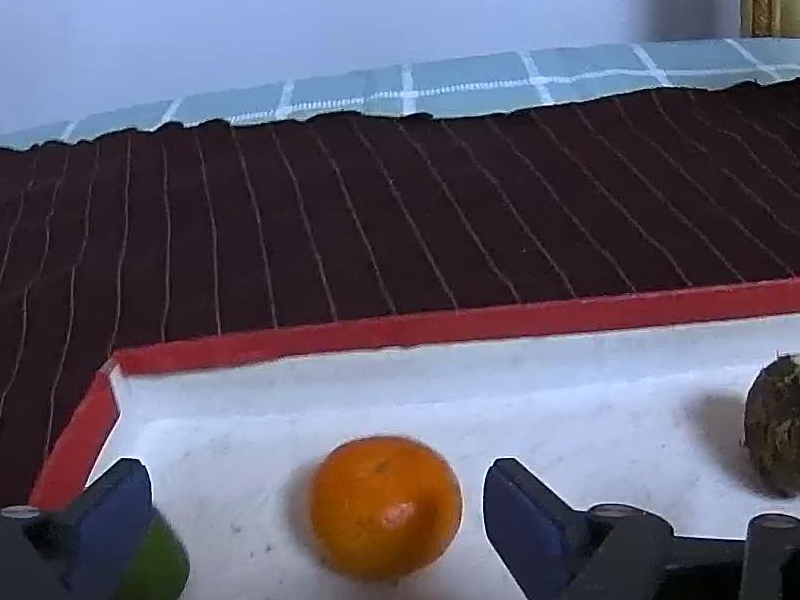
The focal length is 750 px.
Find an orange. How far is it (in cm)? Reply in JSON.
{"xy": [386, 507], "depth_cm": 19.5}
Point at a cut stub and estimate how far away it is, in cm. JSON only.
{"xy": [797, 434], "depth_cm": 17.9}
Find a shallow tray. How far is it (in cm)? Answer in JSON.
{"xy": [525, 319], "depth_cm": 24.2}
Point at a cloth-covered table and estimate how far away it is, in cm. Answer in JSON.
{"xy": [225, 227], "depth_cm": 38.7}
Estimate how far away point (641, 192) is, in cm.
35.0
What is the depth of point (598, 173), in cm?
36.8
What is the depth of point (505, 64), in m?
0.522
